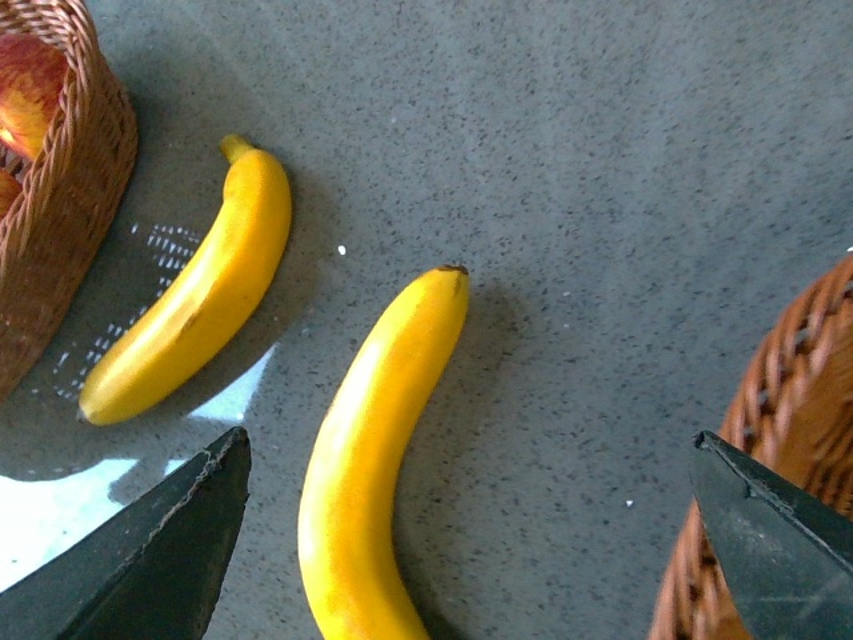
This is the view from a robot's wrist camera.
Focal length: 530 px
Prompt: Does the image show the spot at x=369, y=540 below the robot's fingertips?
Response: yes

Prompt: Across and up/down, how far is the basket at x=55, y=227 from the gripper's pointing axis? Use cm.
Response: 22.0 cm to the left, 3.1 cm down

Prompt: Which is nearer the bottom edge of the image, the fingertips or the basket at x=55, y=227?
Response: the fingertips

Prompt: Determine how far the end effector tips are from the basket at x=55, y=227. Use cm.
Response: 30.7 cm

